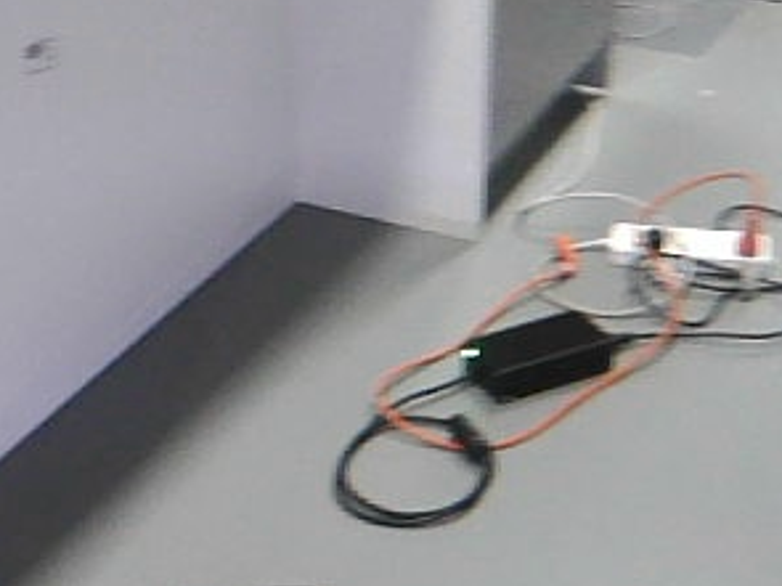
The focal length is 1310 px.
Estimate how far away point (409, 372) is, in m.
1.70
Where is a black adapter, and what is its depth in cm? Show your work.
Pixel: (547, 353)
Opposite edges: (468, 376), (613, 334)
Size in the image = sqrt((613 - 468)**2 + (376 - 334)**2) = 151 px
Real size ~ 19.5 cm
Depth = focal length * real size / size in the image = 1310 * 19.5 / 151 = 169.2 cm
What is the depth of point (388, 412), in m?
1.63
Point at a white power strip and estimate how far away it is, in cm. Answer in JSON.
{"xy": [717, 247], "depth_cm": 187.2}
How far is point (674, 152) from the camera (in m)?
2.21
